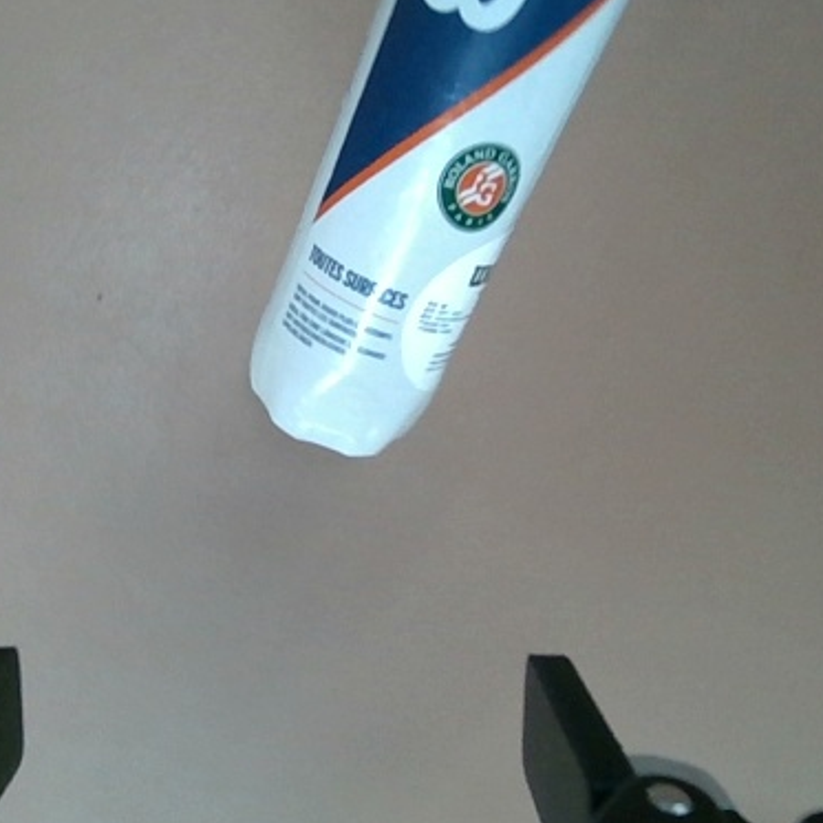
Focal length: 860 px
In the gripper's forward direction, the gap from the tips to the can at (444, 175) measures 5 inches.
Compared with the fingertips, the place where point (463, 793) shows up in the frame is lower.
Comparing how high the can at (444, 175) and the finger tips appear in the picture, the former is higher.
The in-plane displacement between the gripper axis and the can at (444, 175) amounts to 2 inches to the right and 5 inches up.
